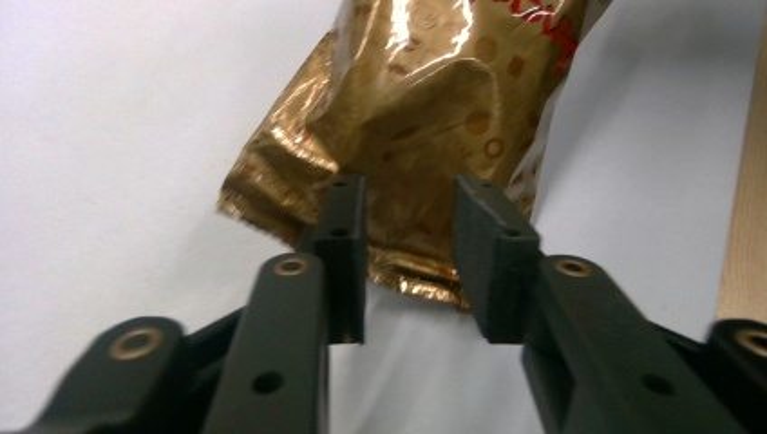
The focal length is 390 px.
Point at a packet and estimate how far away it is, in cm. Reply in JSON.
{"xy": [407, 107], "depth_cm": 9.9}
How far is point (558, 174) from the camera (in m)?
0.153
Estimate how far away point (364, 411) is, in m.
0.110
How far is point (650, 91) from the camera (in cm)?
17.6
